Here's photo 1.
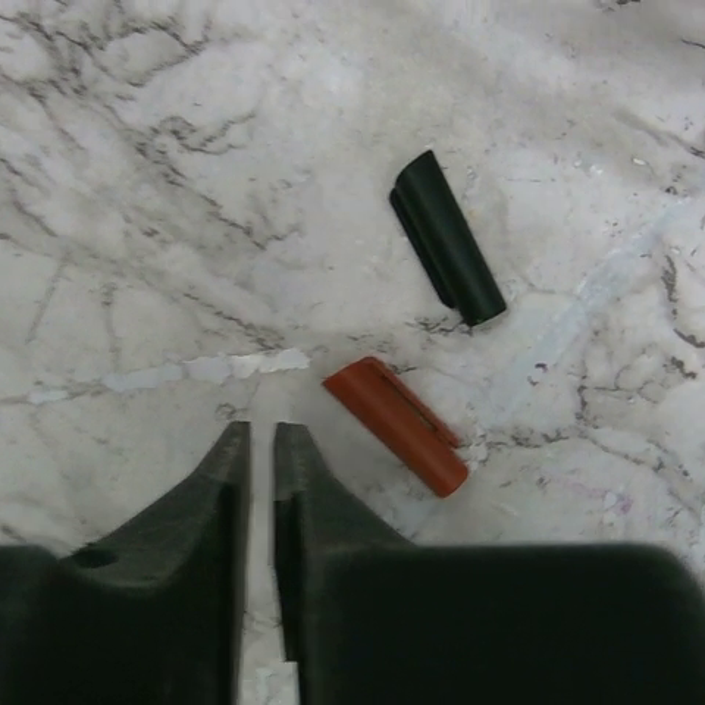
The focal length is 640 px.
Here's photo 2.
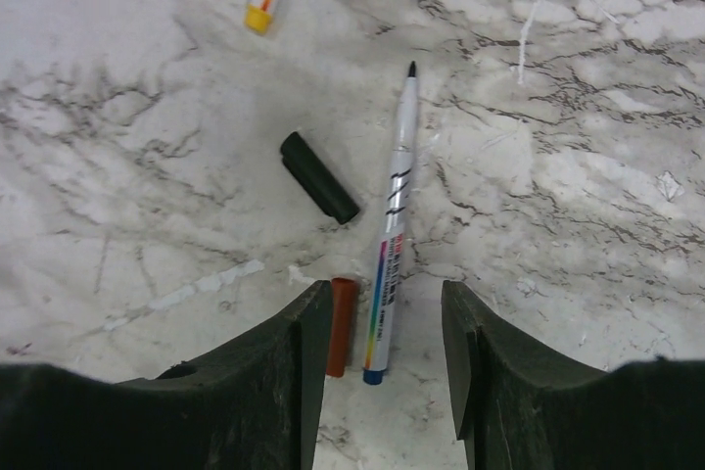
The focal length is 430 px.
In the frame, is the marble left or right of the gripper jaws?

Right

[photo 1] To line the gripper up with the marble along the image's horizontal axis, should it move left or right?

Left

